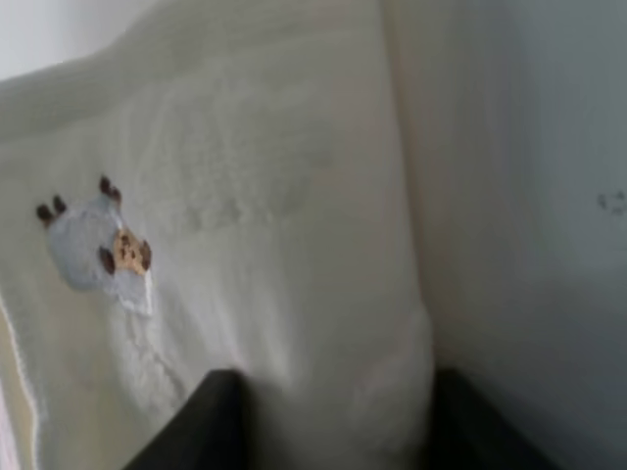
> Does pixel column 546, row 101 lie beyond 5.2 centimetres of the camera? Write 1 for yes and 0 for no.
1
> Say whether pixel column 196, row 401 is located less than 20 centimetres from the camera that shot this. Write 1 for yes and 0 for no.
1
> For pixel column 504, row 305 and pixel column 186, row 433, whose distance to the camera is larger?
It's pixel column 504, row 305.
> What depth would a depth sensor at the camera report for pixel column 489, row 293?
11.5 centimetres or so.
> Guess how far pixel column 526, row 99 is from the lens.
It's about 10.1 centimetres away.
